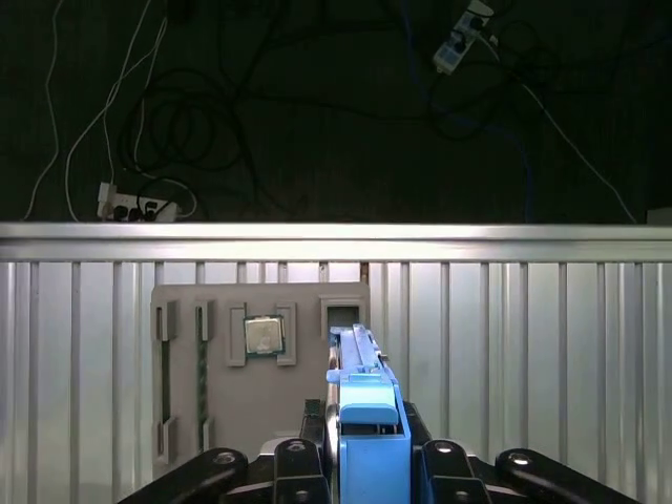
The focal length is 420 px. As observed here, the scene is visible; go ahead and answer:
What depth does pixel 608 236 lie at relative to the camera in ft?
1.356

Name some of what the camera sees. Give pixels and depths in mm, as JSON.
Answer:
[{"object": "narrow green strip", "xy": [202, 366], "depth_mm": 382}, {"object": "square processor chip", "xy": [264, 337], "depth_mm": 381}, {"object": "disk", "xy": [357, 362], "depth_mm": 174}, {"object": "ribbed tabletop", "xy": [524, 348], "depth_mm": 410}, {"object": "grey fixture plate", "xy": [264, 410], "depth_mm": 393}]

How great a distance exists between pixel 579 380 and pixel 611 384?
0.111 feet

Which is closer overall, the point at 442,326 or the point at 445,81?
the point at 442,326

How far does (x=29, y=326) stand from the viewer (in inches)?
15.52

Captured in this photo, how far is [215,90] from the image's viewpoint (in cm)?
123.0

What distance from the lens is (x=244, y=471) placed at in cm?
10.1

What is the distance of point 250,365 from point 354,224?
6.63 inches

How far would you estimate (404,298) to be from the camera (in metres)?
0.408

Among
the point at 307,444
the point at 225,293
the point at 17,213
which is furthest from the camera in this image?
the point at 17,213

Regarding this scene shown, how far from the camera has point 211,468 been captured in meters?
0.099

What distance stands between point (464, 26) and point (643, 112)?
2.029ft

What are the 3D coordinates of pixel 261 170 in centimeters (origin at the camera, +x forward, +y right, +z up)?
(123.2, -22.0, 25.8)

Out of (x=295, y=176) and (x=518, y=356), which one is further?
(x=295, y=176)

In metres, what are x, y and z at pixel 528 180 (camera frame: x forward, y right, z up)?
(1.258, 0.587, 0.236)

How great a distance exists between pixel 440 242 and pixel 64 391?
392 millimetres

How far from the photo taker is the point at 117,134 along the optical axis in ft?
4.034

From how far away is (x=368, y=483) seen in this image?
117 mm
